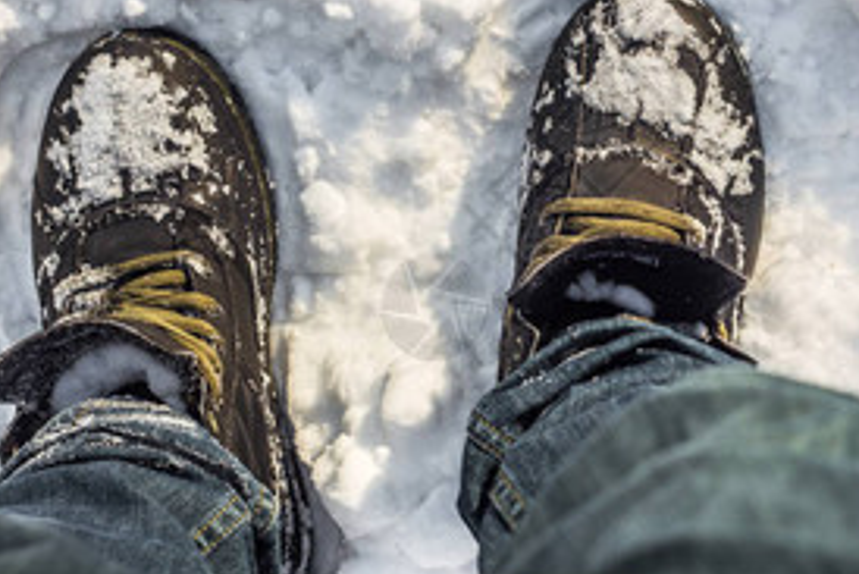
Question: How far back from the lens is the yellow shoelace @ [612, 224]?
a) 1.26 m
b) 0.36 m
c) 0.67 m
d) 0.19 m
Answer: c) 0.67 m

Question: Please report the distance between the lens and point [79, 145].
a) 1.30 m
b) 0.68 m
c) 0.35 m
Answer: b) 0.68 m

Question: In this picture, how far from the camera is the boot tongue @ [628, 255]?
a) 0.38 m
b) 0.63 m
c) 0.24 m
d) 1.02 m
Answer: b) 0.63 m

